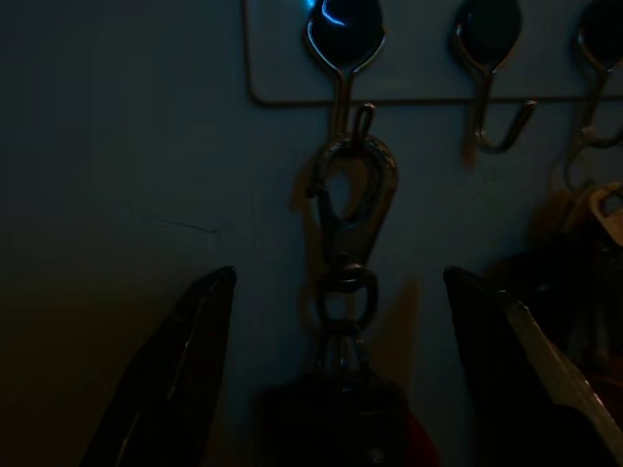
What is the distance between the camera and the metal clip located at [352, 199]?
~11.4 cm
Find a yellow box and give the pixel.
not in frame
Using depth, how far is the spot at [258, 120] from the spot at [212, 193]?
~2.3 cm
